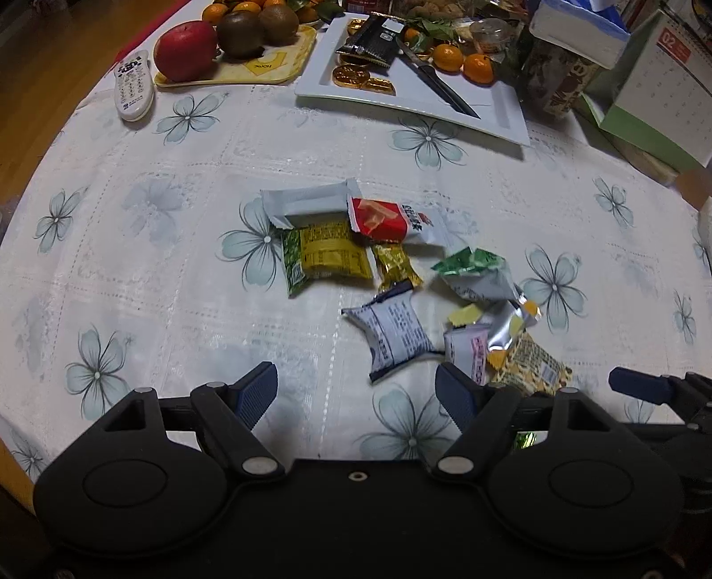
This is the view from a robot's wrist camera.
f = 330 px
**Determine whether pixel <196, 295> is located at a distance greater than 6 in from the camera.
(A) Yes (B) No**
A

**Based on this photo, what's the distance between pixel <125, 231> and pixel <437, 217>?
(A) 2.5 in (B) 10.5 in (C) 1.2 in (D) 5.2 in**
B

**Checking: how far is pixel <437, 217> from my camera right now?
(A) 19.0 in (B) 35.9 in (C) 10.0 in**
C

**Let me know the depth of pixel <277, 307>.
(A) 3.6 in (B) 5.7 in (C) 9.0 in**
C

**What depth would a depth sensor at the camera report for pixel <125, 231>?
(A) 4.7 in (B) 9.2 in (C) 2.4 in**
B

